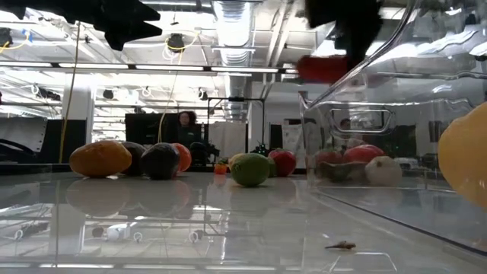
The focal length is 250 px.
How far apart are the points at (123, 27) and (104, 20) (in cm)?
3.4
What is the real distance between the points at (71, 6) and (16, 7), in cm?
7.9
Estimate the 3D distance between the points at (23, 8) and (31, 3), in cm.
2.5
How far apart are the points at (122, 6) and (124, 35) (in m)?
0.07
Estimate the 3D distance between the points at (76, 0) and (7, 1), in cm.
9.2
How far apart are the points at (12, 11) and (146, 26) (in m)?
0.19
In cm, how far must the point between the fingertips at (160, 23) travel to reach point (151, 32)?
2.8
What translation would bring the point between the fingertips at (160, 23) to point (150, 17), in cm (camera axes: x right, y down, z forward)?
-0.5, 0.4, -3.2
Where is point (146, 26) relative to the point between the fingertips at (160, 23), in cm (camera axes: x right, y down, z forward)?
-3.0, -0.3, 1.7
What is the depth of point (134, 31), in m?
0.45
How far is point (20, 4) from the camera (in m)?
0.38
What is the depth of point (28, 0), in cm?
37.2
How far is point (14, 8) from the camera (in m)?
0.37
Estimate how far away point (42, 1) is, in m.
0.37
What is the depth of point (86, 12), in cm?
38.1
